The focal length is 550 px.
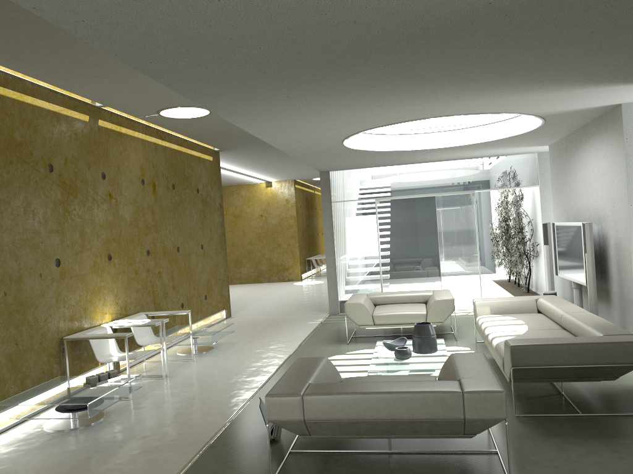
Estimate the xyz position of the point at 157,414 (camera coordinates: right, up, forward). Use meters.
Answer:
(-1.47, -1.64, 5.07)

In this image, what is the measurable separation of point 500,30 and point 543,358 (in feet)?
8.32

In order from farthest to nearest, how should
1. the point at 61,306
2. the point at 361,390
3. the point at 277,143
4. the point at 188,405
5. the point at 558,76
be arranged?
the point at 277,143 → the point at 61,306 → the point at 188,405 → the point at 558,76 → the point at 361,390

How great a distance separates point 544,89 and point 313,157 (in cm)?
394

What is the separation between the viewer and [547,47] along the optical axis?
3.63m

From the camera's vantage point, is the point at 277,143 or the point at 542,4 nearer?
the point at 542,4

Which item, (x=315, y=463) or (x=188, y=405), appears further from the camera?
(x=188, y=405)

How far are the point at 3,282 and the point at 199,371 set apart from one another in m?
2.48

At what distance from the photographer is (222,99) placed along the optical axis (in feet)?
14.5

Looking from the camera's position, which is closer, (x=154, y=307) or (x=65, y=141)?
(x=65, y=141)

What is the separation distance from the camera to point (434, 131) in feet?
26.6

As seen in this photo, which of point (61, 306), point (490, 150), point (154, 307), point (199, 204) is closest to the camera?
point (61, 306)

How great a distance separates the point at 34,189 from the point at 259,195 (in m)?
12.5

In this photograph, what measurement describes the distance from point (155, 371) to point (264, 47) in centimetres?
478

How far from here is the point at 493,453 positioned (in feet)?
12.2

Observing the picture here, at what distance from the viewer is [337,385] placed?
3555 millimetres

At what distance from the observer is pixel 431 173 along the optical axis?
9.98m

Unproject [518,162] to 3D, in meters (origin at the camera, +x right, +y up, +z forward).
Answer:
(3.59, 1.33, 9.71)

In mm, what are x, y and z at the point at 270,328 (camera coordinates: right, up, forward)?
(-777, -1548, 9245)

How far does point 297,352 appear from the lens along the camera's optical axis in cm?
729

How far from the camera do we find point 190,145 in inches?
373

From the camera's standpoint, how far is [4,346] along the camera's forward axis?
16.2 ft

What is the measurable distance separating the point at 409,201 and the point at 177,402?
19.7 feet
